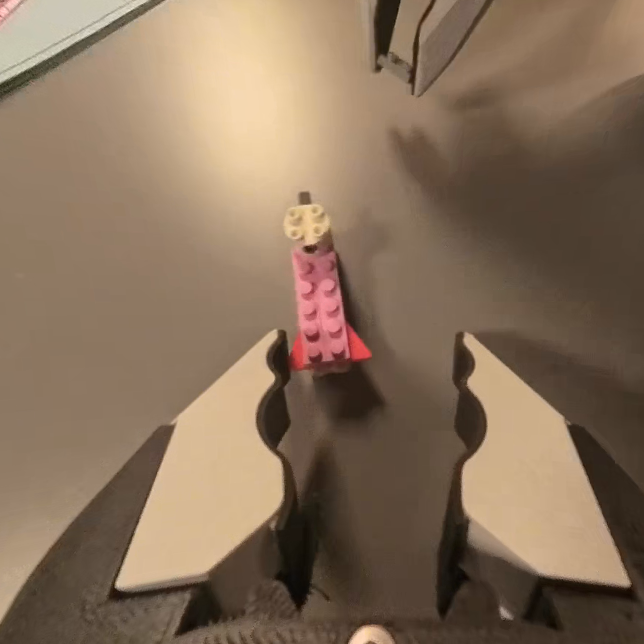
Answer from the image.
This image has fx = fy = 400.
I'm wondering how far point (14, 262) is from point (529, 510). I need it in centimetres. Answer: That's roughly 21.4 cm.
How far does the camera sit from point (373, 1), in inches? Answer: The camera is 6.4 in from point (373, 1).
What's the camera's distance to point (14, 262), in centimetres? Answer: I'd say 19.2 cm.
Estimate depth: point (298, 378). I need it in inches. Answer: Around 6.1 in.
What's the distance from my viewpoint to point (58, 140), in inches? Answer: Depth: 8.5 in.
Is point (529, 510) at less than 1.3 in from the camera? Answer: no
